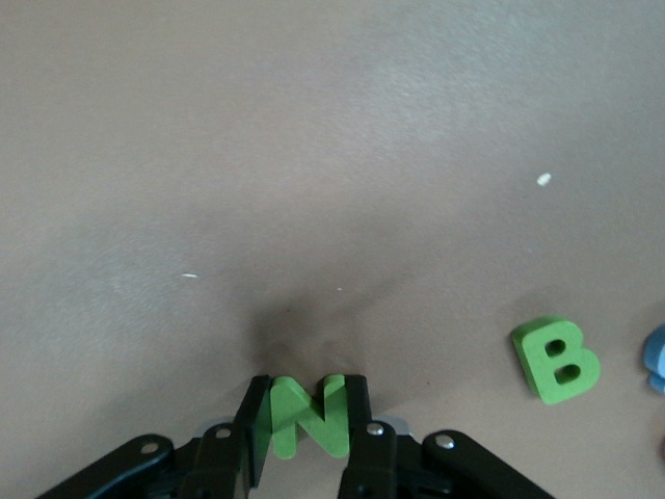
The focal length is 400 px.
Estimate depth: point (53, 268). I need it in m. about 0.147 meters
Camera-to-point (547, 42) range in m? about 0.136 meters
What's the distance from my viewpoint to point (72, 189) in m? about 0.143 meters
Estimate how far from the lens point (321, 159) is. I need it in m. about 0.142 meters
